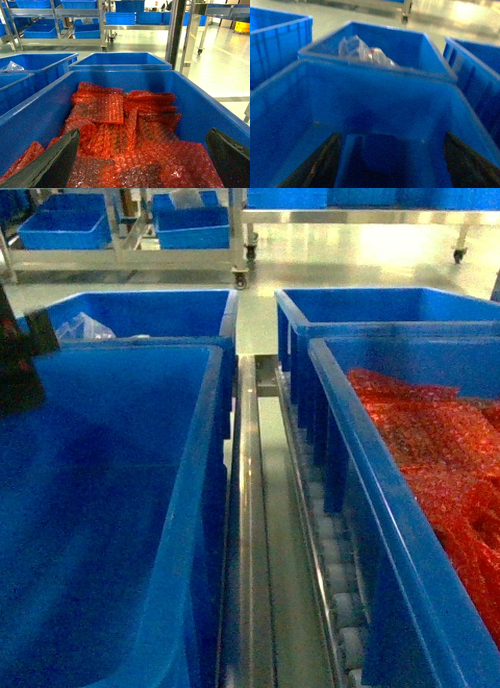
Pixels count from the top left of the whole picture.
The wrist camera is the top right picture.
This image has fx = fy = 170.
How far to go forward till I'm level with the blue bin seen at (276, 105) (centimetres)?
15.5
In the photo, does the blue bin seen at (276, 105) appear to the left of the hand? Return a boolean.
True
